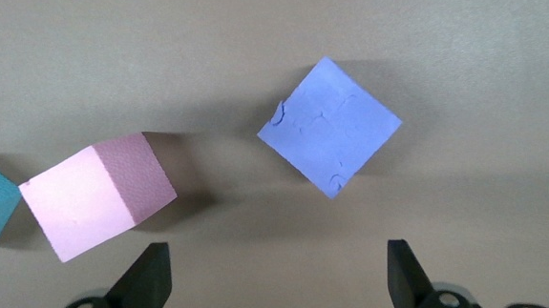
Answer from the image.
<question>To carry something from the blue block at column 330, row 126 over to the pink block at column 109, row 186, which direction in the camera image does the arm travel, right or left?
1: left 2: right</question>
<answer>1: left</answer>
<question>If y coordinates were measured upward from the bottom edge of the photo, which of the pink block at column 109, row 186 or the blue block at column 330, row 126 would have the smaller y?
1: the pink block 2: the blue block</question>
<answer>1: the pink block</answer>
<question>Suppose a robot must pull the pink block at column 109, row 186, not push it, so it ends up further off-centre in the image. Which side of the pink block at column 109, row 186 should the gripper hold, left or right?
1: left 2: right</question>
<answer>1: left</answer>
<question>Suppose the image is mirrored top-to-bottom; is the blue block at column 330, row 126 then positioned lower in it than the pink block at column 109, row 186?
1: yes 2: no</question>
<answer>1: yes</answer>
